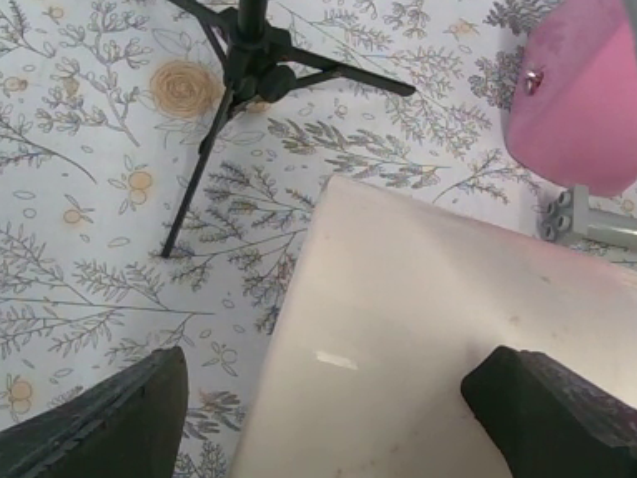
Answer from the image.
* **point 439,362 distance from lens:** 15.0 cm
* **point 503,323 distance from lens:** 15.7 cm
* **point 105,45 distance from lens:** 44.2 cm
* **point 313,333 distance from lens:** 14.9 cm
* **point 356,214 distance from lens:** 17.0 cm
